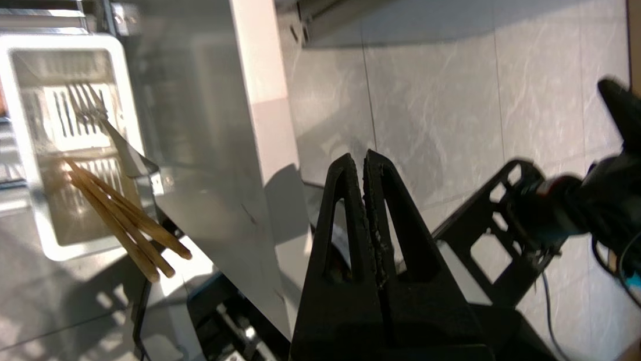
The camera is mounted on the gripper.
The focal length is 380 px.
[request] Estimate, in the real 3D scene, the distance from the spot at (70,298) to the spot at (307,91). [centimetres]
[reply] 71.0
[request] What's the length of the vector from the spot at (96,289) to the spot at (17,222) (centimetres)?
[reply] 19.3
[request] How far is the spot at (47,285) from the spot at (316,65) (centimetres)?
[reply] 77.8
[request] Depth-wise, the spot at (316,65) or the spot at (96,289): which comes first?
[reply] spot at (96,289)
